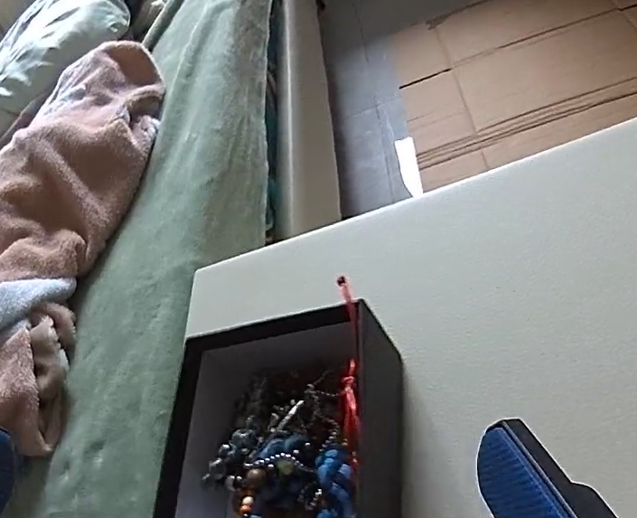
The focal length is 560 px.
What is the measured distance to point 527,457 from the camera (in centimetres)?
9.4

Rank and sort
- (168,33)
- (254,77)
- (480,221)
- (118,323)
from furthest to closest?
1. (168,33)
2. (254,77)
3. (118,323)
4. (480,221)

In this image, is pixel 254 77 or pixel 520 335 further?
pixel 254 77

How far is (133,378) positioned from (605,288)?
317mm

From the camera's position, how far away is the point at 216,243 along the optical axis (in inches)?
19.02

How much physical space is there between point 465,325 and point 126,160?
0.389 meters

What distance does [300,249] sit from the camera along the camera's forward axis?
384mm

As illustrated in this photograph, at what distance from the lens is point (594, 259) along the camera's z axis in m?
0.276

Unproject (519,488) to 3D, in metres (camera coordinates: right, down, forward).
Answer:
(0.039, 0.042, 0.093)

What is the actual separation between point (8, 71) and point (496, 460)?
3.259 ft

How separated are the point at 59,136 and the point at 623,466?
22.40 inches

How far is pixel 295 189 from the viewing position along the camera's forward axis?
2.378 feet

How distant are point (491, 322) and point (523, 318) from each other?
0.059 feet

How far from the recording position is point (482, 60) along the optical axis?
44.16 inches

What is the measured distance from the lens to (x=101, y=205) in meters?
0.510

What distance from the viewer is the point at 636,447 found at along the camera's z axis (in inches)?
8.32

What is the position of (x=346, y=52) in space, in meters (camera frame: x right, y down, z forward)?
(0.083, -0.535, 1.387)

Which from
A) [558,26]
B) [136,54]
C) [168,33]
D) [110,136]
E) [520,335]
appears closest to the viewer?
[520,335]

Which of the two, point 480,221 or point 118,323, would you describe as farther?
point 118,323

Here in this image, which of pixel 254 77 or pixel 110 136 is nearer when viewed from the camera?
pixel 110 136

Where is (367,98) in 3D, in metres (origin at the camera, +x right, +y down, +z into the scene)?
(0.116, -0.364, 1.230)

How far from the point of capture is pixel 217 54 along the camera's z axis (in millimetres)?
678

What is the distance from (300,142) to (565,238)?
22.26 inches
